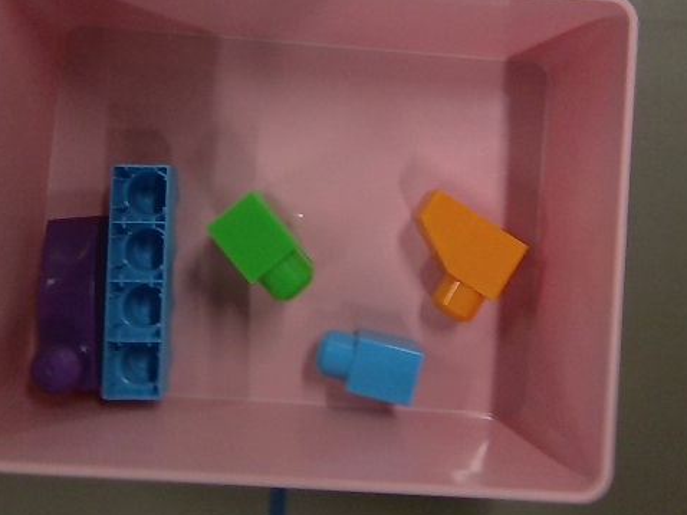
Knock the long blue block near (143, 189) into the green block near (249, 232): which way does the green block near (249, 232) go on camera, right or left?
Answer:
right
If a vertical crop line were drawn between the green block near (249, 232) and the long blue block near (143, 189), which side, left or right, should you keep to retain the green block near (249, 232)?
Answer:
right
